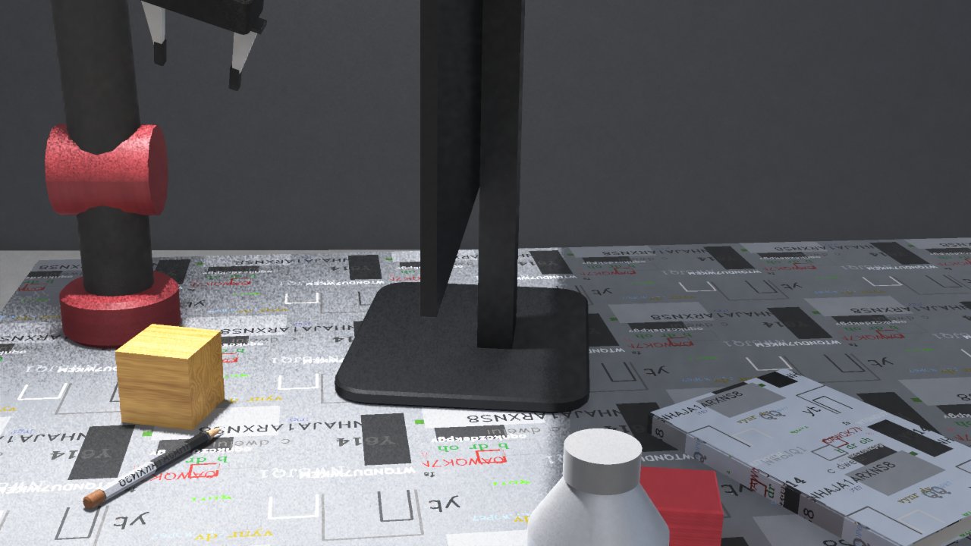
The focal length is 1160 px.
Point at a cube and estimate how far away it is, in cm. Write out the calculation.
Pixel: (170, 376)
Opposite edges: (117, 376), (223, 376)
Size in pixels = 223 - 117 = 106 px
Actual size: about 6.6 cm
Depth = focal length * actual size / size in pixels = 1160 * 6.6 / 106 = 72.2 cm
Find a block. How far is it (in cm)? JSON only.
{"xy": [686, 503], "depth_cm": 55.5}
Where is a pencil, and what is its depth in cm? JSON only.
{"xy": [148, 469], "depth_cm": 65.4}
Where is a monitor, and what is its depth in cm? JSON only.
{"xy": [454, 168], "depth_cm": 61.7}
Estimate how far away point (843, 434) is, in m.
0.69
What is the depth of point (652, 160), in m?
3.35
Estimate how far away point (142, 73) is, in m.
3.18
